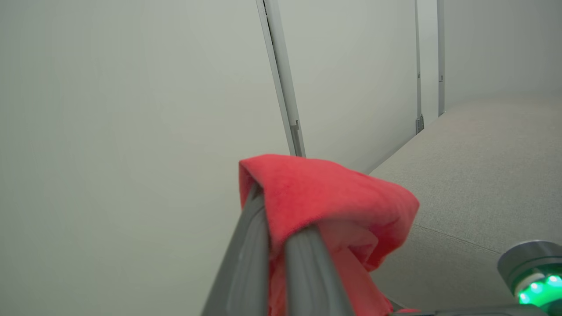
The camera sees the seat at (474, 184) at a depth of 17.1 inches.
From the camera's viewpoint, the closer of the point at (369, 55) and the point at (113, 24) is the point at (113, 24).
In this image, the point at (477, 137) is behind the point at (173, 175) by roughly 3.7 inches.
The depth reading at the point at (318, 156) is 33.8 inches.
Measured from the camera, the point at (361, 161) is 42.2 inches away.
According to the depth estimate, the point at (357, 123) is 39.6 inches from the camera.
